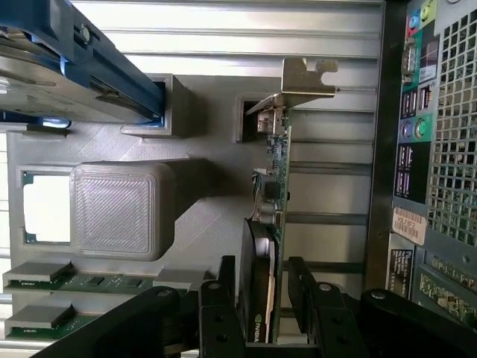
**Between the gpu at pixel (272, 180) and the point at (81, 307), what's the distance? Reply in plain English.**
approx 19.3 centimetres

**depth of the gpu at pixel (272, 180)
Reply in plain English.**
15.7 centimetres.

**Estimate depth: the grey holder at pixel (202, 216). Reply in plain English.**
I'd estimate 22.5 centimetres.

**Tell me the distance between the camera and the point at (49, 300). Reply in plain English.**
Depth: 23.2 centimetres.

